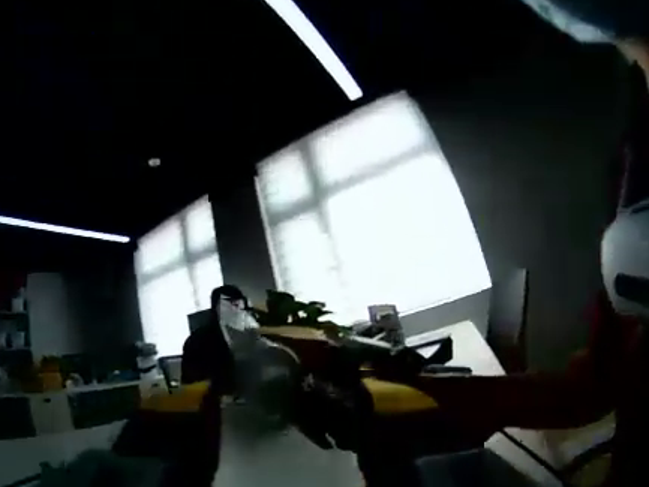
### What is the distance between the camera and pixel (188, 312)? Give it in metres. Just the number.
3.52

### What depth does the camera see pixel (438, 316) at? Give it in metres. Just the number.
2.34

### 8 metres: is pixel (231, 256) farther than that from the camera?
No.

